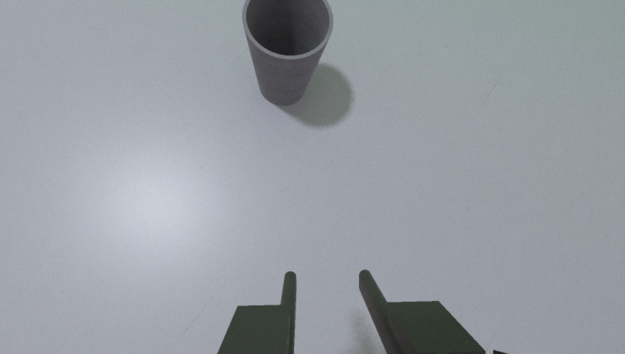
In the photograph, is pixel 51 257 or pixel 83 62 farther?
pixel 83 62

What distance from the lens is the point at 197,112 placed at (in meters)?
0.381

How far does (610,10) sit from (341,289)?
474mm

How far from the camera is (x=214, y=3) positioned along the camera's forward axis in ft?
1.346

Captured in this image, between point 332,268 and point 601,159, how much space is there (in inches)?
12.76

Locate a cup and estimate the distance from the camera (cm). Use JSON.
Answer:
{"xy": [286, 37], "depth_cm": 36.2}

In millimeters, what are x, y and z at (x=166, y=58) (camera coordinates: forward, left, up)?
(390, 148, 121)

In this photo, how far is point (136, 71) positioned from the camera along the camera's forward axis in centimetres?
38.3

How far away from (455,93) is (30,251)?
0.441m

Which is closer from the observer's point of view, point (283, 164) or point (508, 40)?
point (283, 164)

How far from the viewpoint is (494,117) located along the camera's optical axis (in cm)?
41.9

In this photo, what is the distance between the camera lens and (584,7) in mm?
468

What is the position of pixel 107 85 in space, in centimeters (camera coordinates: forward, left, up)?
(37.6, 20.2, 9.0)

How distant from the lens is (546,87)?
436 millimetres

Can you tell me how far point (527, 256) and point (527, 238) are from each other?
0.059 ft

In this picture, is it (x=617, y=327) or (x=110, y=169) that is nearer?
(x=110, y=169)

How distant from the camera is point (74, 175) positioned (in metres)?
0.353

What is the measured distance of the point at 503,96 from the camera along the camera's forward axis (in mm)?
426
